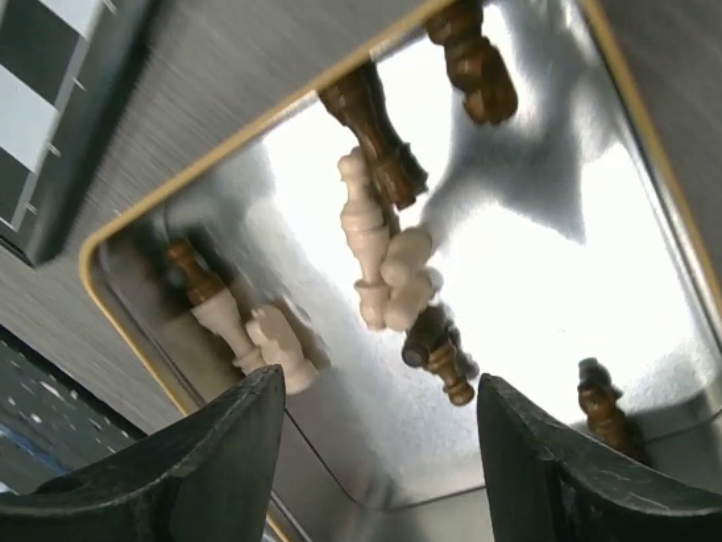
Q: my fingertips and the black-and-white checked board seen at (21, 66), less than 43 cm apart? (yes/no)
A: yes
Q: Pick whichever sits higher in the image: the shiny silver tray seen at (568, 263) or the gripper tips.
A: the shiny silver tray seen at (568, 263)
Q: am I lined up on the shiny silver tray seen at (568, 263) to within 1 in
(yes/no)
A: no
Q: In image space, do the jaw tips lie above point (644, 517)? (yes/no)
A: yes
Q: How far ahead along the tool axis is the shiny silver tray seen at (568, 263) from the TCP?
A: 6.9 cm
